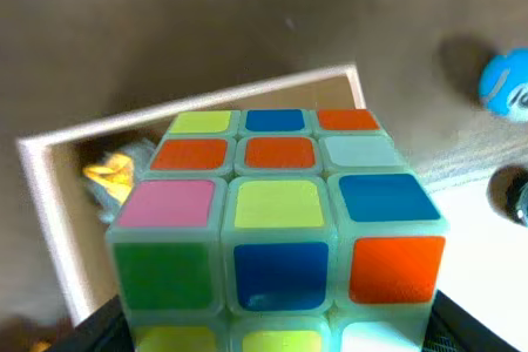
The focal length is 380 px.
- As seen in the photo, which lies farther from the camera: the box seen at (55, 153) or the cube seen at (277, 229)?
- the box
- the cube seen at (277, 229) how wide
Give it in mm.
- about 18 millimeters
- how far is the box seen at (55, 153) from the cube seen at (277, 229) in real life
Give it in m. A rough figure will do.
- about 0.20 meters
